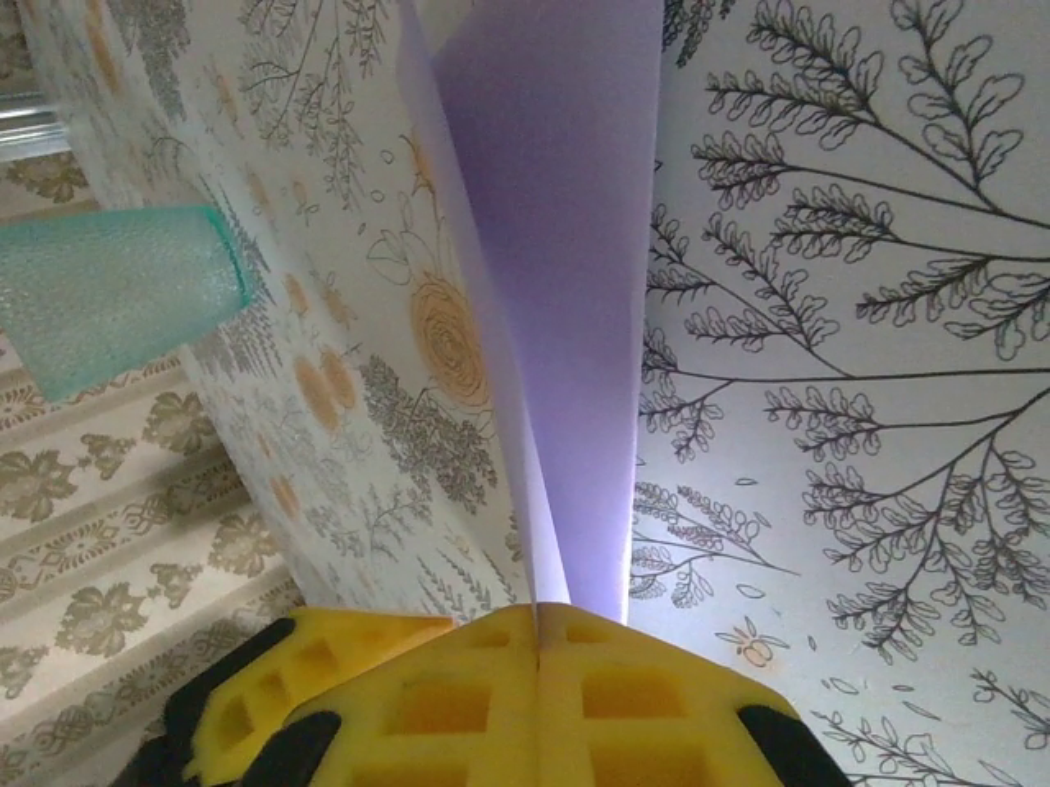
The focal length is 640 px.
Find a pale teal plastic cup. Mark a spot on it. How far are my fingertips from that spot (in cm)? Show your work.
Where the fingertips would meet: pixel (537, 637), depth ≈ 9.3 cm
Pale teal plastic cup: pixel (107, 287), depth ≈ 26.9 cm
Forward = object depth - fingertip depth = 26.9 - 9.3 = 17.6 cm
Right of the fingertips ≈ -18.0 cm
Down from the fingertips ≈ -8.0 cm
Straight-line distance = √(forward² + right² + down²) = √(17.6² + (-18.0)² + (-8.0)²) = 26.4 cm
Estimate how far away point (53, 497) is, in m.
0.590
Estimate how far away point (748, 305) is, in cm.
10.5
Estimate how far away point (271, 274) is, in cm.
28.6
